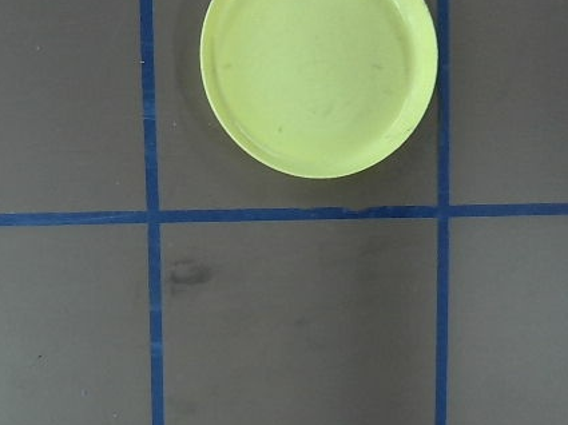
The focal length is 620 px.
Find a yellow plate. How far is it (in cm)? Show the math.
Pixel: (321, 55)
Opposite edges: (201, 58), (437, 58)
Apparent size = 437 - 201 = 236 px
Physical size ≈ 18.5 cm
Distance = focal length * physical size / apparent size = 620 * 18.5 / 236 = 48.6 cm
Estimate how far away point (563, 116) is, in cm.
51.3
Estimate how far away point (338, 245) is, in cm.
50.7
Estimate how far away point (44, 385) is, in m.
0.497
